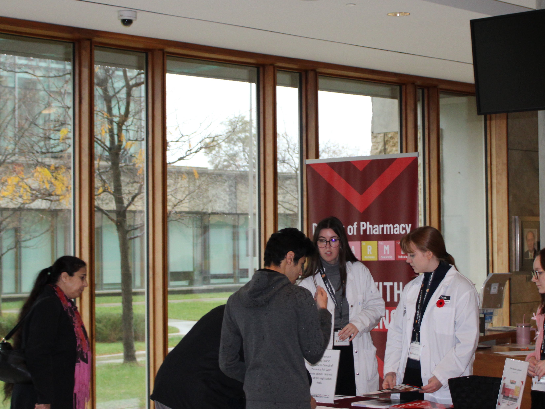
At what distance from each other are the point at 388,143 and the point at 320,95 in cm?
106

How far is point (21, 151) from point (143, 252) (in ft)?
4.88

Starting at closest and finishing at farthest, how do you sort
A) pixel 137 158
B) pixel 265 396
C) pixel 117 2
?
pixel 265 396, pixel 117 2, pixel 137 158

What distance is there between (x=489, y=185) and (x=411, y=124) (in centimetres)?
155

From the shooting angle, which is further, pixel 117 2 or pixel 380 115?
pixel 380 115

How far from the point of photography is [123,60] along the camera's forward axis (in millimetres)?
8430

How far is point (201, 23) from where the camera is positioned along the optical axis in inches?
308

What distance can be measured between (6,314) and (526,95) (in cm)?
461

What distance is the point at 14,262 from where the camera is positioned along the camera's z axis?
770cm

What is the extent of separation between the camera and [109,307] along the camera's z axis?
27.1ft

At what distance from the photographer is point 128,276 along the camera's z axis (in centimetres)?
837

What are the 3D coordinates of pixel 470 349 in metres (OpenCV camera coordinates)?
(1.01, 0.74, 4.55)

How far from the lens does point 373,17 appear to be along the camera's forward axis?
301 inches

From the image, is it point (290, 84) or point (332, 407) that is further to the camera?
point (290, 84)

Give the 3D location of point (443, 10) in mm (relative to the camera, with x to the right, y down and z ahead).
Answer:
(1409, -1604, 7352)

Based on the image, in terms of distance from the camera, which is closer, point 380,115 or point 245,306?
point 245,306

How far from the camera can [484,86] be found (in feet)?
19.6

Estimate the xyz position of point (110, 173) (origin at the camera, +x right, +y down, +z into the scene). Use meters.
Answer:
(-1.48, -0.28, 8.29)

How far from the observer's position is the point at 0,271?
764 centimetres

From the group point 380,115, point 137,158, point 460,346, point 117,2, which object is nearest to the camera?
point 460,346

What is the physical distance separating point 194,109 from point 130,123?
0.72 meters

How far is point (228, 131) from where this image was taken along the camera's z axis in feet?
29.8

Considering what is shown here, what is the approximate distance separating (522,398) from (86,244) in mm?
4531
